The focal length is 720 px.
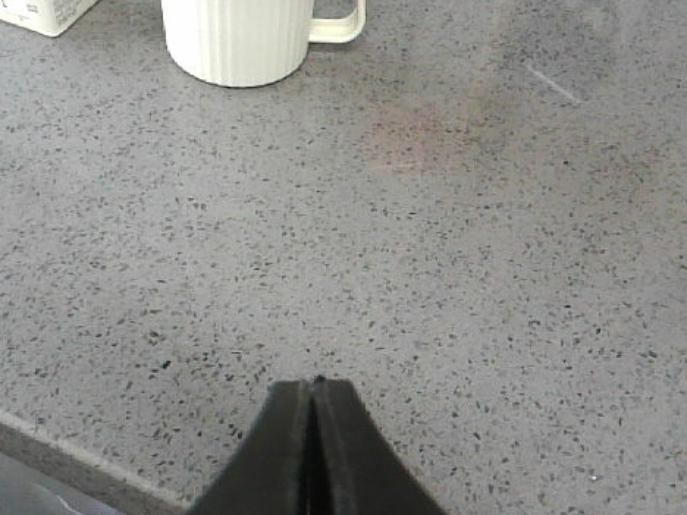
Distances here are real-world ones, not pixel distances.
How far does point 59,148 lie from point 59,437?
144mm

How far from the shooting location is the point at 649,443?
0.266 meters

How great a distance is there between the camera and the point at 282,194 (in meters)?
0.328

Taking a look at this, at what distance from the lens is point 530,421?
0.265m

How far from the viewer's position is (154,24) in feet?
1.301

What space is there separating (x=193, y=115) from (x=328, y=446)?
0.945 ft

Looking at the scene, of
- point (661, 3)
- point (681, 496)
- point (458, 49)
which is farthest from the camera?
point (661, 3)

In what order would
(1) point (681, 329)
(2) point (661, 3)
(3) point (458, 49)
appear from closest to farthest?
(1) point (681, 329) < (3) point (458, 49) < (2) point (661, 3)

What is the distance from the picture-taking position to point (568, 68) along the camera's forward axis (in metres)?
0.416

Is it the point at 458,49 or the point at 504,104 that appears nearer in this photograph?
the point at 504,104

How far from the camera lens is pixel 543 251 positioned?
323 mm

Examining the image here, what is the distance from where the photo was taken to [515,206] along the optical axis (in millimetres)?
340

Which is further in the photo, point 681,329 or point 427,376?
point 681,329

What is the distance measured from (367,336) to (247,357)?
0.047 meters

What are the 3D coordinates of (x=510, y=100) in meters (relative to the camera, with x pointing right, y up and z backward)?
(0.089, 0.084, -0.392)

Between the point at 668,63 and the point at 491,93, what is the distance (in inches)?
4.61

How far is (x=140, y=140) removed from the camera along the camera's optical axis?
0.338 metres

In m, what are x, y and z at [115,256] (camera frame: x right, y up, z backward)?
(-0.094, 0.001, -0.294)

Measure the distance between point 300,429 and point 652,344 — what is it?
23.9 centimetres

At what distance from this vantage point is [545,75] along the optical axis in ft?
1.342

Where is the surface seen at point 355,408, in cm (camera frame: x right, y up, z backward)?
(0.2, -2.1, -10.3)

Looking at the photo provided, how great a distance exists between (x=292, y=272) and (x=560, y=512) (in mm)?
133

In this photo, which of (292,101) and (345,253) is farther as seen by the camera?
(292,101)
